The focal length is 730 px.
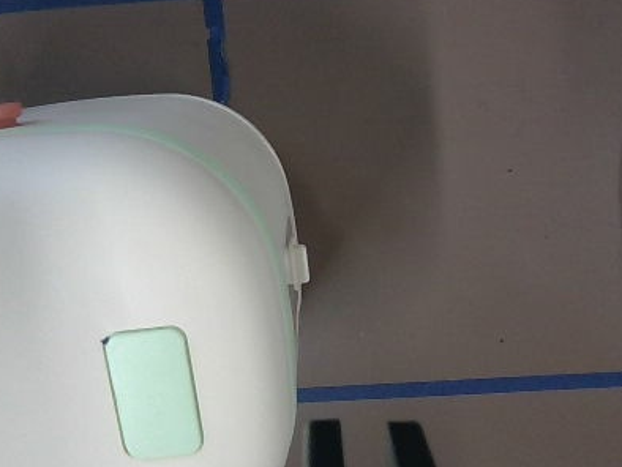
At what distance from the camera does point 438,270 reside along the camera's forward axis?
0.411 meters

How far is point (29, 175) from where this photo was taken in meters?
0.219

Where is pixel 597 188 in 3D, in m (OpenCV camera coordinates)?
(0.155, -0.024, 0.393)

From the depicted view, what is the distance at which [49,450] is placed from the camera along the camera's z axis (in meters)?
0.237

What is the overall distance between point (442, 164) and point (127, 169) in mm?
213

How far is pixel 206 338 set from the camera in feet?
0.752

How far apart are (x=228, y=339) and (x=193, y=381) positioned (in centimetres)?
1.7

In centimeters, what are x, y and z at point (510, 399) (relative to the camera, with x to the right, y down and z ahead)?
(11.8, 9.8, 43.4)

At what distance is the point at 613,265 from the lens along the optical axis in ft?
1.332

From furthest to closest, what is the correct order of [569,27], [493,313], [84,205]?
[493,313]
[569,27]
[84,205]

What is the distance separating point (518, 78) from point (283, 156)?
13.1 cm

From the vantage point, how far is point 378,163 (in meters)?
0.393

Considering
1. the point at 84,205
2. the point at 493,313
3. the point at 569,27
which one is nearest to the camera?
the point at 84,205

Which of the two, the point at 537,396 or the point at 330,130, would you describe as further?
the point at 537,396

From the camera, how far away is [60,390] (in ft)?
0.756

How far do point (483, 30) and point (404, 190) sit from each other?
0.093 metres

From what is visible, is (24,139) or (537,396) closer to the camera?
(24,139)

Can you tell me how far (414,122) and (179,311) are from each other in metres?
0.204

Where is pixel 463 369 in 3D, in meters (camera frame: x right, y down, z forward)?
(0.089, 0.079, 0.429)

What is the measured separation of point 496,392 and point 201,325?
258 mm

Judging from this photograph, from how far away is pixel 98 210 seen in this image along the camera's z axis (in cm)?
21.8

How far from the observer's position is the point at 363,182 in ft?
1.303

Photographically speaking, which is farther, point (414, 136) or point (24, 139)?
point (414, 136)
